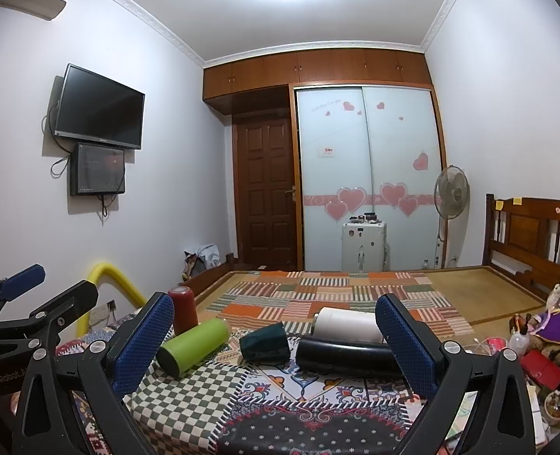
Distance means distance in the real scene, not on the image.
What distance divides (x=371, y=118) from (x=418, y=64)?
95.4 cm

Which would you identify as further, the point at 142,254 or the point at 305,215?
the point at 305,215

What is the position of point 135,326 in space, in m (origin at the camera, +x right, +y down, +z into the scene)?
(-0.056, 0.039, 0.076)

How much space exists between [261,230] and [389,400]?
287.1cm

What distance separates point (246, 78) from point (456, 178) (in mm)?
2285

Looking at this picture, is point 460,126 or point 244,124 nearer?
point 460,126

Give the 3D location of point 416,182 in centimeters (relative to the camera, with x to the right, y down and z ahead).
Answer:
(133.9, -43.9, 205.8)

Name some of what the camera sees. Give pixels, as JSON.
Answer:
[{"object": "red box", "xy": [542, 368]}]

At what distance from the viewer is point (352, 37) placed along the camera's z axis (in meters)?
1.85

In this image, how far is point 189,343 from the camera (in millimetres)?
384

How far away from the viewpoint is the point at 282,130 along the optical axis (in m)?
2.88

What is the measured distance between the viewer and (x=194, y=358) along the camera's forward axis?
37.6 cm

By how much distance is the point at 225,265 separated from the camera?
159.6 centimetres

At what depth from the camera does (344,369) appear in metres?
0.34

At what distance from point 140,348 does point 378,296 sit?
47.28 inches

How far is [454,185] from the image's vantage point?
59.84 inches

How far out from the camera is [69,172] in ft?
3.02
